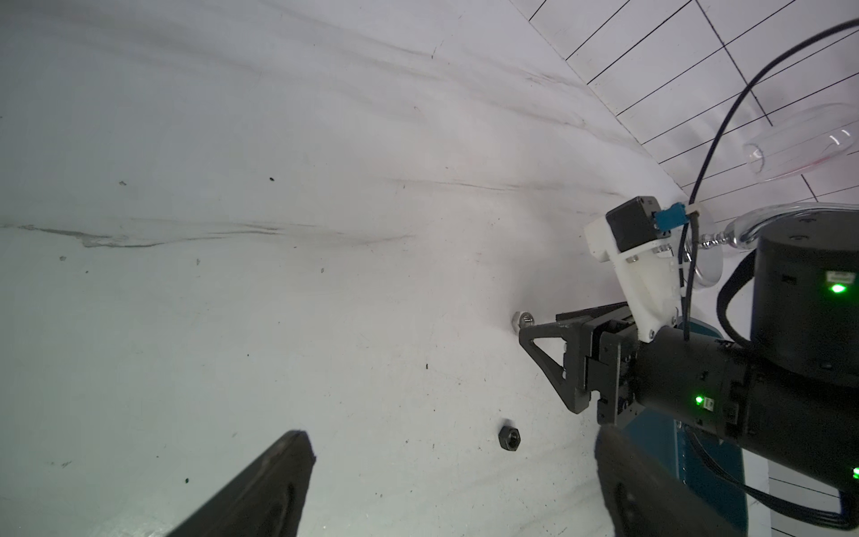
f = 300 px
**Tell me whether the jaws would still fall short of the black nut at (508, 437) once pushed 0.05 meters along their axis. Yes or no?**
Yes

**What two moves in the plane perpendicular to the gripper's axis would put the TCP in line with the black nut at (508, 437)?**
0.064 meters right and 0.167 meters down

